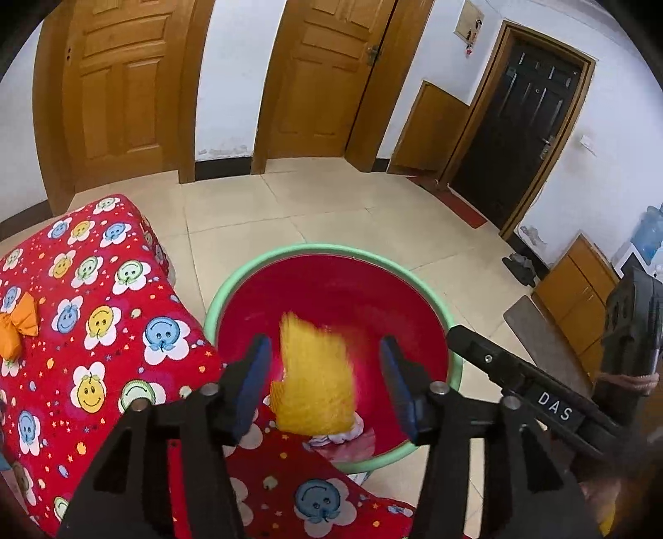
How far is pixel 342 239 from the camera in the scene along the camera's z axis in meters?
1.234

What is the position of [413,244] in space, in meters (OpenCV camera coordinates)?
(0.478, -0.166, 1.375)

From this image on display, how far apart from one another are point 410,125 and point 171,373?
2159 mm

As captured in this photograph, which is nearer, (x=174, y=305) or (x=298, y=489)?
(x=298, y=489)

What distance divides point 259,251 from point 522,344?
142.2 centimetres

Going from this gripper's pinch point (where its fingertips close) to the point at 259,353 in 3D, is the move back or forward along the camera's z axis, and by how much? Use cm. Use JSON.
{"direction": "back", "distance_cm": 3.0}

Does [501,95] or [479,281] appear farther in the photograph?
[501,95]

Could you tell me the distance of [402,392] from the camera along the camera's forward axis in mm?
81

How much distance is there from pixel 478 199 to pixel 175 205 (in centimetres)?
249.1

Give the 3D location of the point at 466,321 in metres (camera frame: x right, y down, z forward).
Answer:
(0.649, 0.220, 1.064)

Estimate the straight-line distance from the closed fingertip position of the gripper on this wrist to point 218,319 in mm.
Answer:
127

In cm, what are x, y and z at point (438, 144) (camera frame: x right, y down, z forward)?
(101.7, -120.5, 199.3)

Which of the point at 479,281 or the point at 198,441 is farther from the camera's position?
the point at 479,281

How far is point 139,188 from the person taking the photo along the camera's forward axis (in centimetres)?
111.2

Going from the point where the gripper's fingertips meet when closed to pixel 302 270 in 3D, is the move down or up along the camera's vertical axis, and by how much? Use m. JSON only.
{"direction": "up", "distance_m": 0.040}

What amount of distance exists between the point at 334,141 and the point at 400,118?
1.862 ft

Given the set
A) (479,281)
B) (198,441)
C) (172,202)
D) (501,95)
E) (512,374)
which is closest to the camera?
(198,441)

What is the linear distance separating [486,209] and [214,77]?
95.46 inches

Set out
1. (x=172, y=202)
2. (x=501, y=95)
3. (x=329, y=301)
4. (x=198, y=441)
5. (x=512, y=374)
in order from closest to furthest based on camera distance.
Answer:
(x=198, y=441), (x=512, y=374), (x=329, y=301), (x=172, y=202), (x=501, y=95)

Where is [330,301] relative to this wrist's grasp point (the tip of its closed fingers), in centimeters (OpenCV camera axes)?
(0.2, 0.3, 21.8)

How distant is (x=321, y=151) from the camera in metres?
1.874

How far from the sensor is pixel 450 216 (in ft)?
5.918

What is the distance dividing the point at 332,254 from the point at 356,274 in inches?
1.64

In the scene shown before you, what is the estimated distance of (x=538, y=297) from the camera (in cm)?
136.7

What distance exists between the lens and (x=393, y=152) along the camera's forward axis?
1.905 m

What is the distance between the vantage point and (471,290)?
4.033ft

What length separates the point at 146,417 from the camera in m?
0.055
